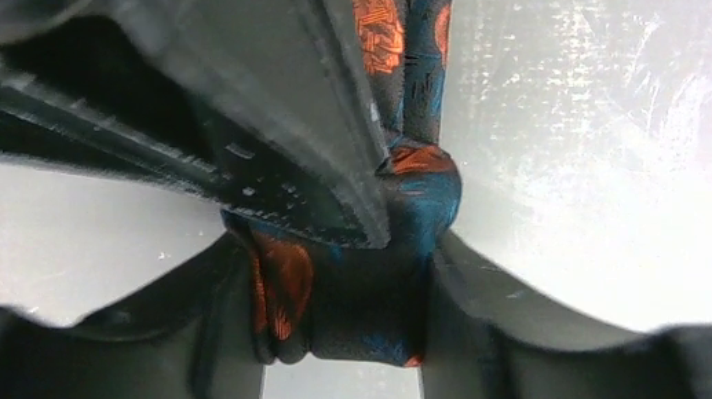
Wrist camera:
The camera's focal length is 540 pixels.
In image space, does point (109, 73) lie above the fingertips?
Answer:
Yes.
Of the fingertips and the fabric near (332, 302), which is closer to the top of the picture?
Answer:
The fingertips are nearer the top of the picture than the fabric near (332, 302).
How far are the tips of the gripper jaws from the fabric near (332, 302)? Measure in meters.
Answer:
About 0.039 meters from the fabric near (332, 302).
